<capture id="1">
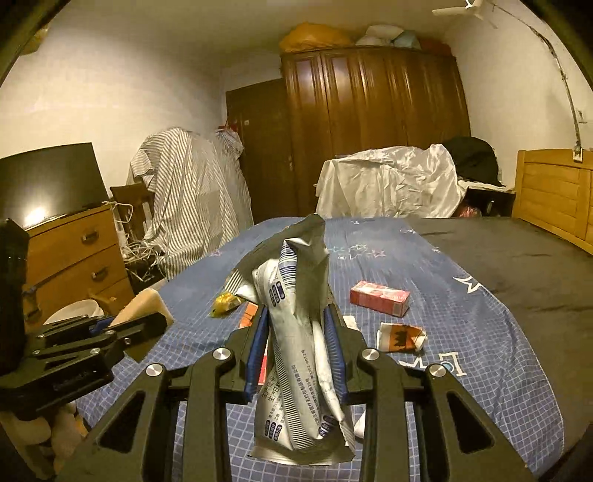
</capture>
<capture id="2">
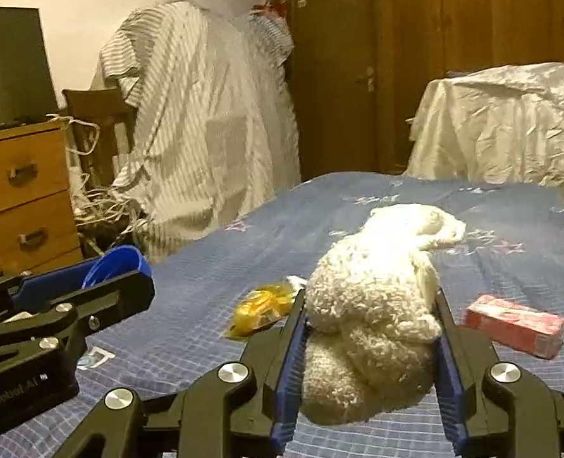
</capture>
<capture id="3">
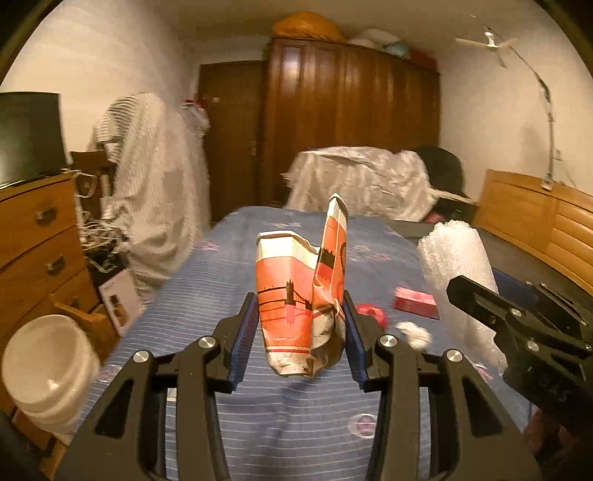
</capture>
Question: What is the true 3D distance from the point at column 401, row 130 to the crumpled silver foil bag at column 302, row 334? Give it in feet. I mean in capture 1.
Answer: about 7 feet

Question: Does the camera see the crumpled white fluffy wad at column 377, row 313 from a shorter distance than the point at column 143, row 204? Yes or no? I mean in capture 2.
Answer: yes

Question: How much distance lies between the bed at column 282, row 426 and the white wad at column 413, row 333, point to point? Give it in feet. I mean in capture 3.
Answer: about 1 foot

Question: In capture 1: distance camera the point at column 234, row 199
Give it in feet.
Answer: about 7 feet

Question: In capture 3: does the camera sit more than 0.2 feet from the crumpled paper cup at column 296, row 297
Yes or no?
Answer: yes

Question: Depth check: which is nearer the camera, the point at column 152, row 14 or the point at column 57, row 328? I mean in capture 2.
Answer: the point at column 57, row 328

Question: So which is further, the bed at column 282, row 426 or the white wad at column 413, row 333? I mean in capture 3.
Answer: the white wad

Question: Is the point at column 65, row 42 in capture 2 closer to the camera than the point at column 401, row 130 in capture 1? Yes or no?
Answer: yes

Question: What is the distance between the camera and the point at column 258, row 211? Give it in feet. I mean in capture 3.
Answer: about 4 feet

